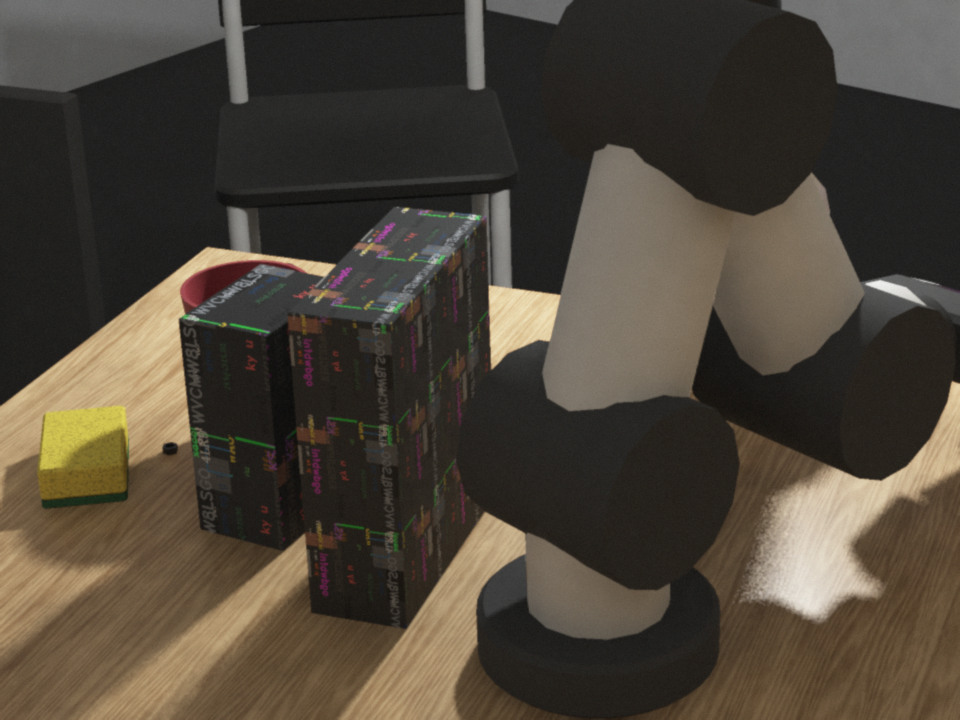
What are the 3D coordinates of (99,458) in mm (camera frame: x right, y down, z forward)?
(-250, 65, 1340)

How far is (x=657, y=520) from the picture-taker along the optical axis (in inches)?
42.43

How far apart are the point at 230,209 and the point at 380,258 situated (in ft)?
5.789

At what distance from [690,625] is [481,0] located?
221.0 cm

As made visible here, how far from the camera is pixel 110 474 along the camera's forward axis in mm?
1335

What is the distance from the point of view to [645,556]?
1.081 metres

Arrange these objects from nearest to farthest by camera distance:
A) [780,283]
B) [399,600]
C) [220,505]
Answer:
[780,283]
[399,600]
[220,505]

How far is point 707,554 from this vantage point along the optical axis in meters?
1.265

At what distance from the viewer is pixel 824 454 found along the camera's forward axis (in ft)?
3.795

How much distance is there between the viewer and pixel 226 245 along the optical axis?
12.861 ft

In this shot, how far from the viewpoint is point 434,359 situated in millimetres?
1189

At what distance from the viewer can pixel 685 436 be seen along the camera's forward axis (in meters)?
1.071

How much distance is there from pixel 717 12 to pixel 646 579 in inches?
11.79

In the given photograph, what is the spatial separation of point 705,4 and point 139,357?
2.142 ft

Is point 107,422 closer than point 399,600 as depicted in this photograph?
No

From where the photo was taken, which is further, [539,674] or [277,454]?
[277,454]

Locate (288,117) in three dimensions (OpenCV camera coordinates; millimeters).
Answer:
(-298, -378, 3184)
